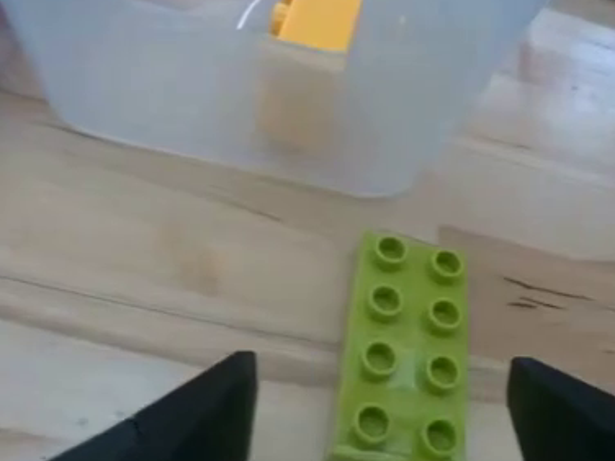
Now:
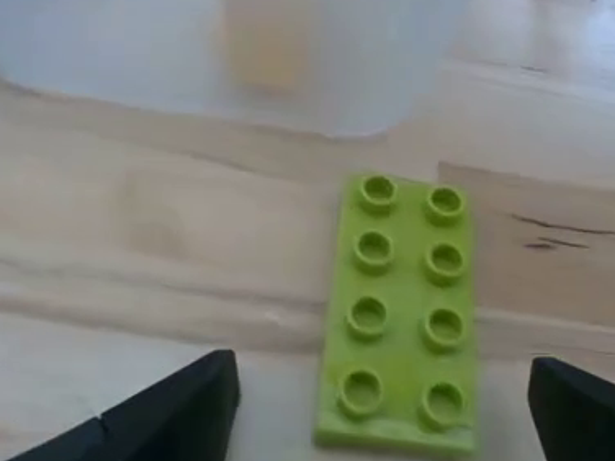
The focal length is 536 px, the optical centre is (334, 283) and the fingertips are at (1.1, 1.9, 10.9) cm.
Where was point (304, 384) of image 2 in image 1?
[321, 414]
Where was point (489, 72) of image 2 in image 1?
[485, 147]
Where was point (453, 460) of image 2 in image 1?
out of view
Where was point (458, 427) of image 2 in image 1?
[452, 459]
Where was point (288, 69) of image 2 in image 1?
[319, 136]
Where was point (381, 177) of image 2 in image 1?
[394, 238]
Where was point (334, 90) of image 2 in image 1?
[356, 157]
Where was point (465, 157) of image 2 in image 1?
[463, 222]
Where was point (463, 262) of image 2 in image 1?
[460, 317]
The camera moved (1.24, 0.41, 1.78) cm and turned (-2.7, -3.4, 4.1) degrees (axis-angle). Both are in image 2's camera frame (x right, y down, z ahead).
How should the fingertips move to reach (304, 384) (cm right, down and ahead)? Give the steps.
Match in image 1: (321, 414)
Lens distortion: small
Corrected for the turn = (321, 414) rotated by (2.7, 3.4, -4.1) degrees = (361, 387)
Disparity in x = 361 - 304 = 57 px
Pixels from centre = 361 - 334 = 27 px
Depth = (focal length * move right - pixels from centre * move ahead) / disparity = (536 * 1.24 - 27 * 1.78) / 57 = (664.64 - 48.06) / 57 = 616.58 / 57 = 10.8 cm
Right of the camera = (x - centre x) * depth / focal length = (304 - 334) * 10.8 / 536 = -0.6 cm
Down from the camera = (y - centre y) * depth / focal length = (384 - 283) * 10.8 / 536 = 2.0 cm
From the fingertips = (right, down, depth) - fingertips = (-0.6, 2.0, 10.8) - (1.1, 1.9, 10.9) = (-1.7, 0.1, -0.1) cm
Is that point where the fingertips would close? yes
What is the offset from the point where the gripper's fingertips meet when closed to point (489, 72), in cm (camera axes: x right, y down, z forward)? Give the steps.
Match in image 1: (485, 147)
Lens distortion: small
Corrected for the turn = (485, 147) rotated by (2.7, 3.4, -4.1) degrees = (511, 105)
Disparity in y = 105 - 72 = 33 px
Pixels from centre = 105 - 283 = -178 px
Depth = (focal length * move down - pixels from centre * move ahead) / disparity = (536 * 0.41 - (-178) * 1.78) / 33 = (219.76 - (-316.84)) / 33 = 536.6 / 33 = 16.3 cm
Right of the camera = (x - centre x) * depth / focal length = (489 - 334) * 16.3 / 536 = 4.7 cm
Down from the camera = (y - centre y) * depth / focal length = (72 - 283) * 16.3 / 536 = -6.4 cm
From the fingertips = (right, down, depth) - fingertips = (4.7, -6.4, 16.3) - (1.1, 1.9, 10.9) = (3.6, -8.3, 5.4) cm
Is that point where the fingertips would close? no
